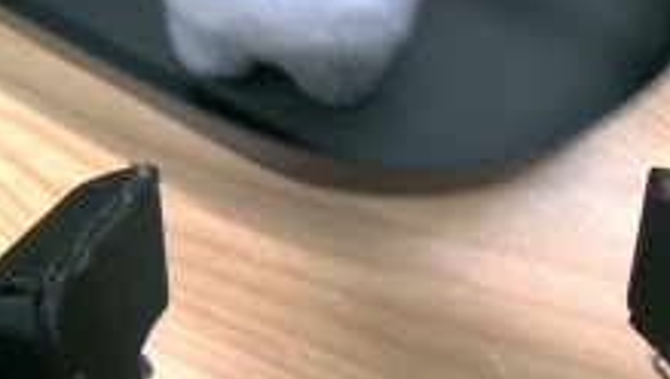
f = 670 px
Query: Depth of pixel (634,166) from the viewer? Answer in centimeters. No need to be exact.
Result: Somewhere near 16cm.
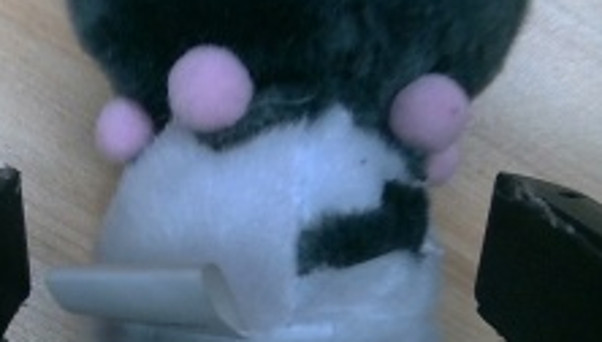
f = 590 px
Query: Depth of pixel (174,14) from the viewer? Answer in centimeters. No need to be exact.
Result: Somewhere near 7cm.
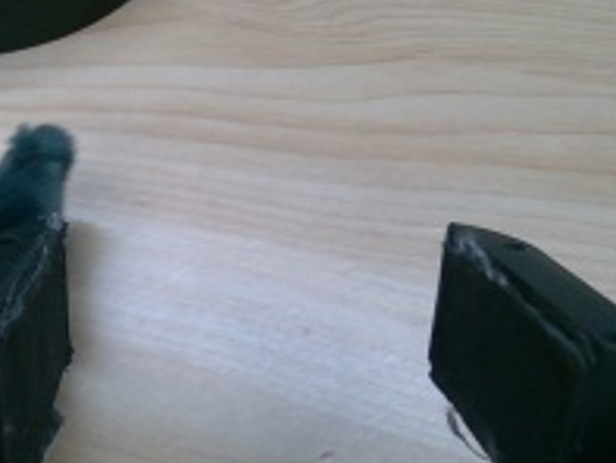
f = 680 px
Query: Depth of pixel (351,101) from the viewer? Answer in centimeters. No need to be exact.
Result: Somewhere near 22cm.
